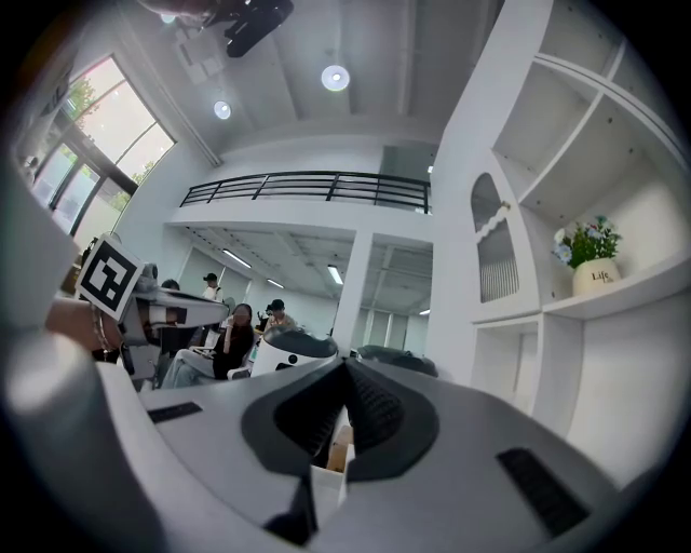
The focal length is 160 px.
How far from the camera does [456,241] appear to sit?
4.150 ft

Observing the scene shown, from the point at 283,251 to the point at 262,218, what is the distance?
4.783 ft

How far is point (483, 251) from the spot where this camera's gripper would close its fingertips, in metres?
0.651

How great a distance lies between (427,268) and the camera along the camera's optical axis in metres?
3.075

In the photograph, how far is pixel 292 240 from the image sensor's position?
119.14 inches

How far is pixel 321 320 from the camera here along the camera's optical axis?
5527mm

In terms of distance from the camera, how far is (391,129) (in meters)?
2.726

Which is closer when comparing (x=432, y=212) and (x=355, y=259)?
(x=355, y=259)

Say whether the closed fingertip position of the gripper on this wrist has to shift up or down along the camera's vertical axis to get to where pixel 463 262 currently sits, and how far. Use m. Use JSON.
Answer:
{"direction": "up", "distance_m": 0.163}

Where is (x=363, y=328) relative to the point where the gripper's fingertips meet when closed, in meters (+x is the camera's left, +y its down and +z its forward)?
(-0.517, 1.739, 5.360)

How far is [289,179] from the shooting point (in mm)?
2704

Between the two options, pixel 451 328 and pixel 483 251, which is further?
pixel 451 328

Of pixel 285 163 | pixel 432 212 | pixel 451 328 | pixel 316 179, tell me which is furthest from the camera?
pixel 285 163

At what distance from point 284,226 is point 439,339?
2.398 meters

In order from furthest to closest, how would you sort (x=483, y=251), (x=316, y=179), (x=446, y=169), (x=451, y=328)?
1. (x=316, y=179)
2. (x=446, y=169)
3. (x=451, y=328)
4. (x=483, y=251)

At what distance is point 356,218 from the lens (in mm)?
2078

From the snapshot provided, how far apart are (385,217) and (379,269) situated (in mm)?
1456

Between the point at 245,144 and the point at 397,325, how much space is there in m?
7.400

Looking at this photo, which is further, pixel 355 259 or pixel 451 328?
pixel 355 259

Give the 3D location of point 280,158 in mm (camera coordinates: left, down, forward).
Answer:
(1638, -2855, 3196)

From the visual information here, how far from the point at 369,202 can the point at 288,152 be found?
8.774 ft

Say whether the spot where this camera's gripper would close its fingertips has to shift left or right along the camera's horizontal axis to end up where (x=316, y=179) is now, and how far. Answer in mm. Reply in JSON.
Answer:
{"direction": "left", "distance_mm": 564}

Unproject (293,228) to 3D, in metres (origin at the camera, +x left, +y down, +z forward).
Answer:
(0.827, -0.730, 2.288)

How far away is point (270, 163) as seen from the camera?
10.400 ft

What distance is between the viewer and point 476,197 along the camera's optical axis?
54.9 centimetres

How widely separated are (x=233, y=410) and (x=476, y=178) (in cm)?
92.9

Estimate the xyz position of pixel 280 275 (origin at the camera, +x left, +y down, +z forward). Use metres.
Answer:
(2.390, -0.050, 5.400)
